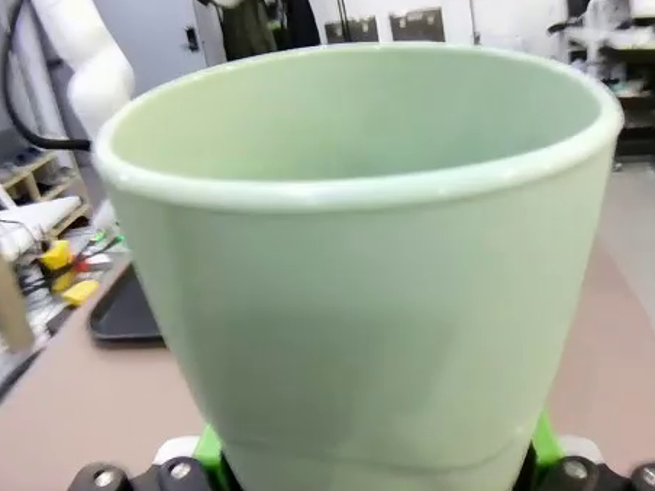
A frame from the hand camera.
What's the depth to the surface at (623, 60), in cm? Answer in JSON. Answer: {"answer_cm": 246.5}
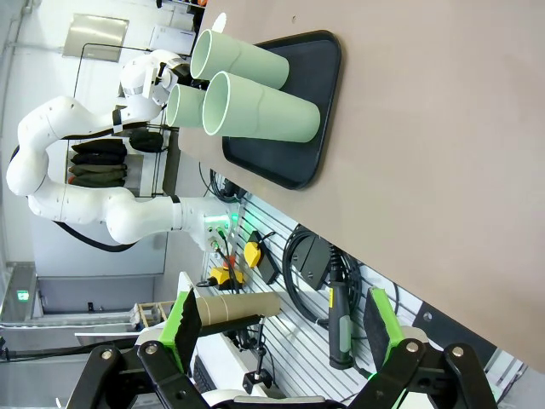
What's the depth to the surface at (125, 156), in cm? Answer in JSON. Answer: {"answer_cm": 375.7}
